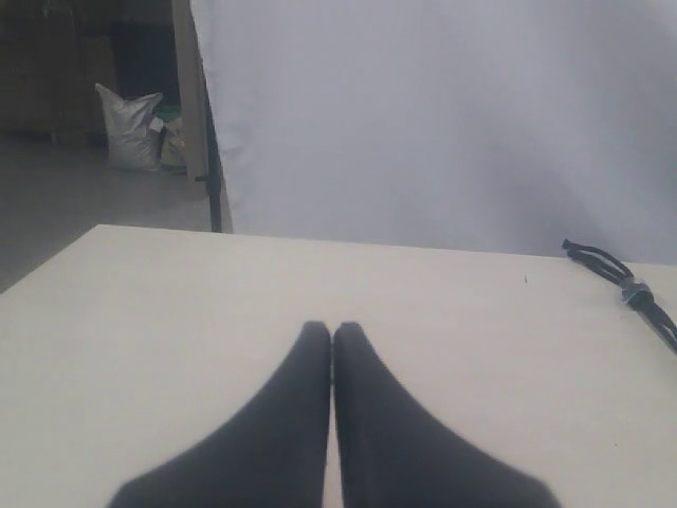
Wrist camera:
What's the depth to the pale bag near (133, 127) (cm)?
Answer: 293.3
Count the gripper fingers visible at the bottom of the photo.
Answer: Two fingers
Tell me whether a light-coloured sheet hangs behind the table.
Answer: Yes, it does
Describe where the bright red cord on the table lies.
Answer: The cord is black, not red; it's at the table's right side
